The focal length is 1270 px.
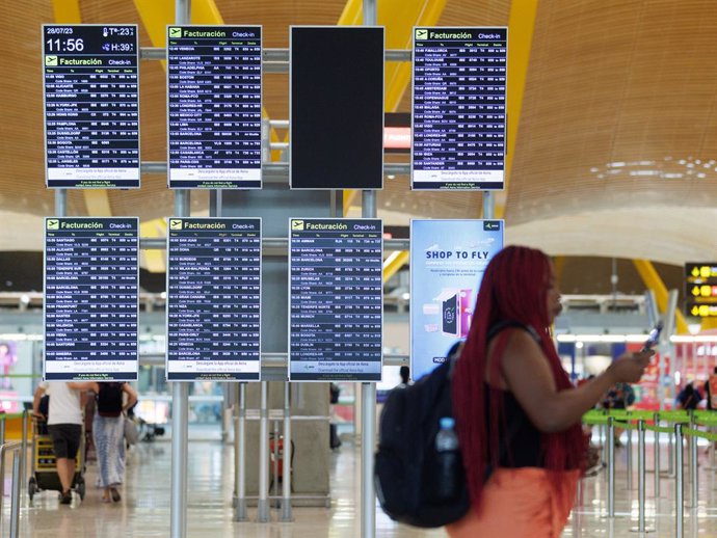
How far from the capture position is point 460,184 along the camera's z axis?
6.66 metres

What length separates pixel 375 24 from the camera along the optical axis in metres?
6.98

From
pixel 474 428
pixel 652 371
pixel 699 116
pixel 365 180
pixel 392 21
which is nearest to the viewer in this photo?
pixel 474 428

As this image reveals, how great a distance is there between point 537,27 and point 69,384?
1157cm

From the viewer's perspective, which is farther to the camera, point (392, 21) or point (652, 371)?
point (652, 371)

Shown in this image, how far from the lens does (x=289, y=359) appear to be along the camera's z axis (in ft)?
21.8

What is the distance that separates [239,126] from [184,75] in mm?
402

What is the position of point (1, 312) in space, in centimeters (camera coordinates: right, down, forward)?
(-1162, 140, 4119)

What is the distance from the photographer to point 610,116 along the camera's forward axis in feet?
79.8

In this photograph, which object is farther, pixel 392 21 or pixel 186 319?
pixel 392 21

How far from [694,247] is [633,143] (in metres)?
8.53

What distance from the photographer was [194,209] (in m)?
30.6

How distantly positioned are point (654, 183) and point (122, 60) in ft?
70.3

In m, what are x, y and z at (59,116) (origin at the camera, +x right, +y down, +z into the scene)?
(-1.59, -0.81, 6.73)

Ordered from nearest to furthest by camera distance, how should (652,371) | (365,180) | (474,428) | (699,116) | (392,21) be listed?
(474,428) → (365,180) → (392,21) → (699,116) → (652,371)

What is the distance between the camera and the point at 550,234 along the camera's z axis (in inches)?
1276

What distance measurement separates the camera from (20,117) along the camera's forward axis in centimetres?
2441

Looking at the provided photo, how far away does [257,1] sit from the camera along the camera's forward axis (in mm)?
21516

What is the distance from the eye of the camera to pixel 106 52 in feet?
22.1

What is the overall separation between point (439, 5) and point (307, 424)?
6.15 meters

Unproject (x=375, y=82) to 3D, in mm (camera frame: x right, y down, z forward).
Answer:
(90, -981, 6656)

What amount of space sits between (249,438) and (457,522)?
32.1ft
